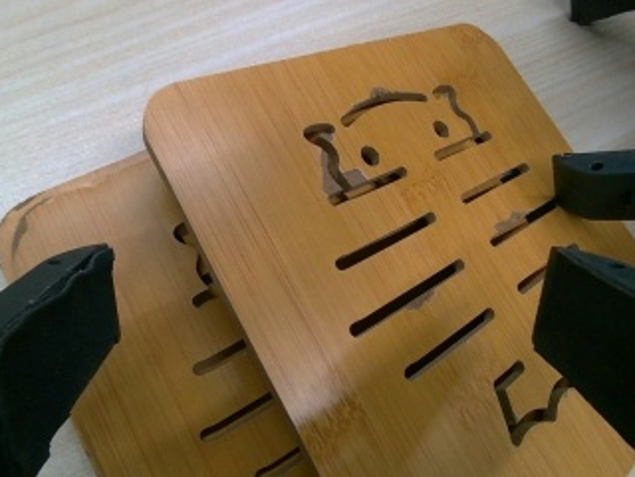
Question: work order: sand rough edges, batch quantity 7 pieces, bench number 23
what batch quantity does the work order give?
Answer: the batch quantity is 7 pieces.

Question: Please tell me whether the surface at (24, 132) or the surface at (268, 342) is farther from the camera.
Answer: surface at (24, 132)

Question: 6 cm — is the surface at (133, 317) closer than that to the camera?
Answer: no

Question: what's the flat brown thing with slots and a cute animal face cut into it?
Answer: it looks like a wooden or bamboo trivet.

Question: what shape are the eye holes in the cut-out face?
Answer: small ovals

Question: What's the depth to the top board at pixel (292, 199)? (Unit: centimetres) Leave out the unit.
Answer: 10.8

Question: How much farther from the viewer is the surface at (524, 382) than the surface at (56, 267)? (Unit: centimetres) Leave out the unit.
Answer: 4.8

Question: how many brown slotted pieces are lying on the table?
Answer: there are two of them.

